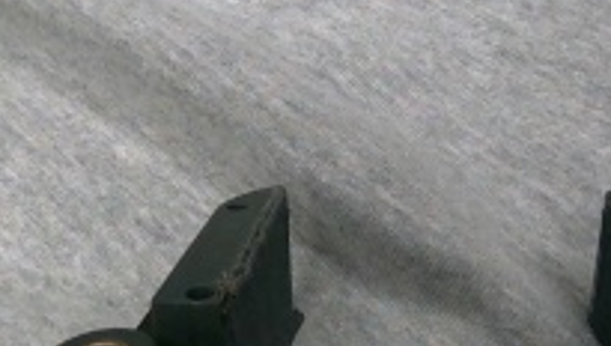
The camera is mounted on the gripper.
Compute the depth of pixel <260, 219> in camera coordinates. Roughly is fine. Spell it out. nine centimetres
Depth to pixel <347, 162>, please. Roughly is fine. Spell it out. eleven centimetres
For this image, determine the depth of pixel <64, 258>. Roughly is fine. Spell it out. twelve centimetres
If I'm looking through this camera, how far away is pixel <228, 111>? Roughly is fine. Spell it out. thirteen centimetres
Can you estimate how far pixel <76, 234> is from pixel <347, 162>? Roughly is fine. Spell it out. five centimetres
